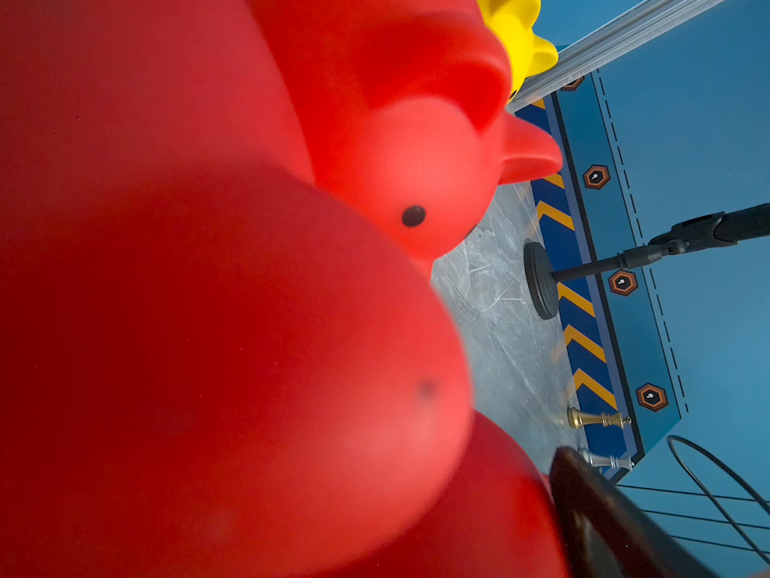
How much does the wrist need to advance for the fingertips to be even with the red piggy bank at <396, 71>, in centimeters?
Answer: 2.0 centimeters
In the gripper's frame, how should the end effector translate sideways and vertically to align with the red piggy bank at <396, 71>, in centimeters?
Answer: left by 0.1 centimeters; up by 9.5 centimeters
